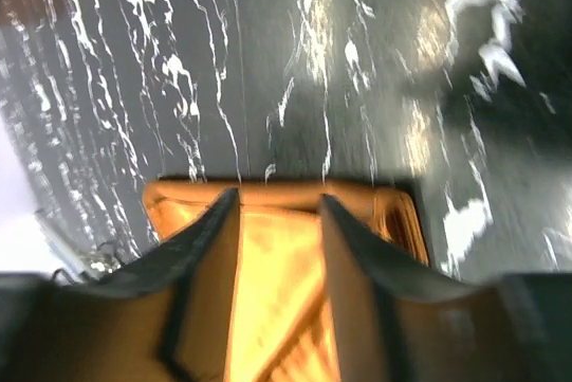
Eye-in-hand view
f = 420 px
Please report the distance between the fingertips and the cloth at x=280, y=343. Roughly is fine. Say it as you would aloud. one hundred ninety-three millimetres
